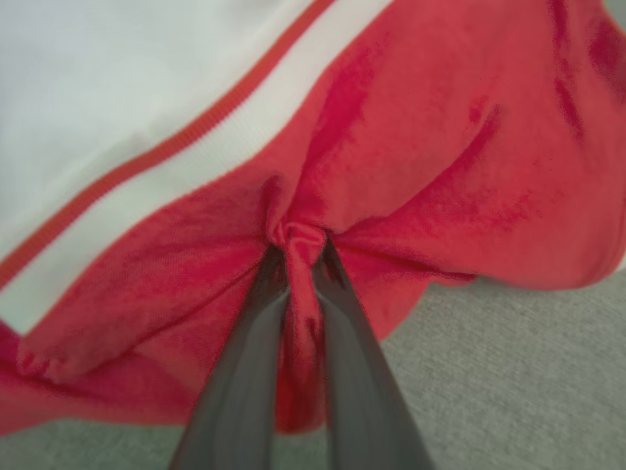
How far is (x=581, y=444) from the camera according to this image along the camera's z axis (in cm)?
9.9

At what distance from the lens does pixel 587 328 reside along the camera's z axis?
112 millimetres

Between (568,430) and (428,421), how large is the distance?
0.05 meters

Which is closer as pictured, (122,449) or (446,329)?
(122,449)

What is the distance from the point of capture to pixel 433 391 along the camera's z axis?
0.09 metres

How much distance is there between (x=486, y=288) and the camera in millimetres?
109

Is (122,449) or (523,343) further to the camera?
(523,343)

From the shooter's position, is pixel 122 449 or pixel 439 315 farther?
pixel 439 315

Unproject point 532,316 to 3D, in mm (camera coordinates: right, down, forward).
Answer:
(72, 27, 108)

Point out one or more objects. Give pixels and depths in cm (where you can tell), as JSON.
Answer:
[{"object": "grey cushion", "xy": [559, 365], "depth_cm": 10.5}, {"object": "broad white panel", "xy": [70, 85]}, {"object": "garment", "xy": [448, 149]}, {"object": "white band", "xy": [135, 196]}]

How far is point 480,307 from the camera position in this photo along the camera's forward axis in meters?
0.10

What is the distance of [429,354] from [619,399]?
0.229 ft

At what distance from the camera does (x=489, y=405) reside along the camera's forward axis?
96 mm

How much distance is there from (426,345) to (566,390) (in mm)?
50

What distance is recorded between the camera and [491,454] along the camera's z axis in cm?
9.2

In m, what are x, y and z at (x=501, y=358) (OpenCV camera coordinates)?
(0.058, 0.038, 0.101)

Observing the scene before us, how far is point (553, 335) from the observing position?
10.8cm

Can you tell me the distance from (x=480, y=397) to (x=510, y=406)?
0.01 metres
